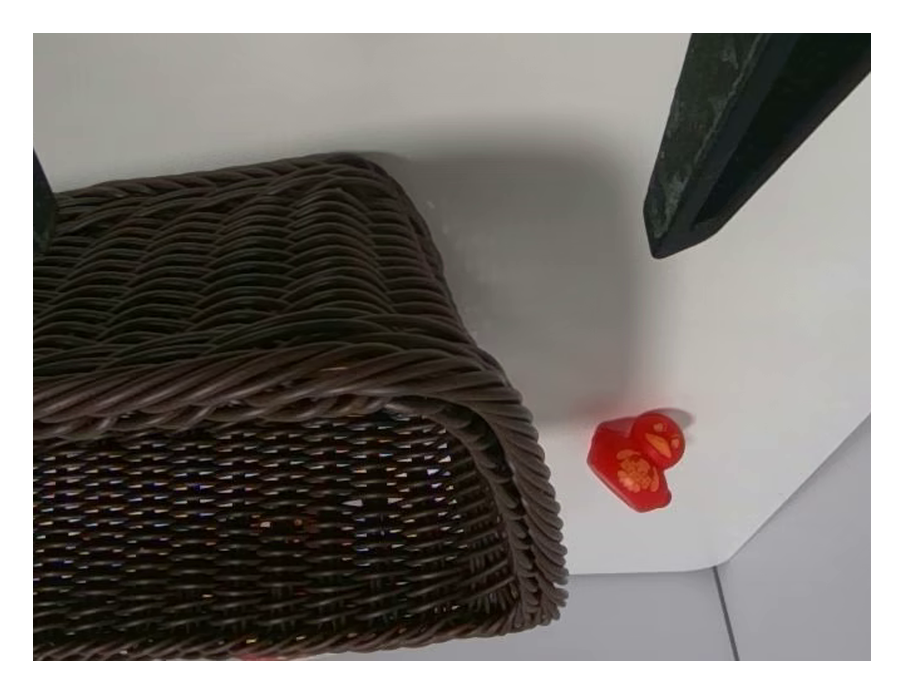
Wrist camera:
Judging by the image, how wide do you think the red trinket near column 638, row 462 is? The red trinket near column 638, row 462: about 1.9 inches.
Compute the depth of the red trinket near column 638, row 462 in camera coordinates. 18.1 inches, roughly.
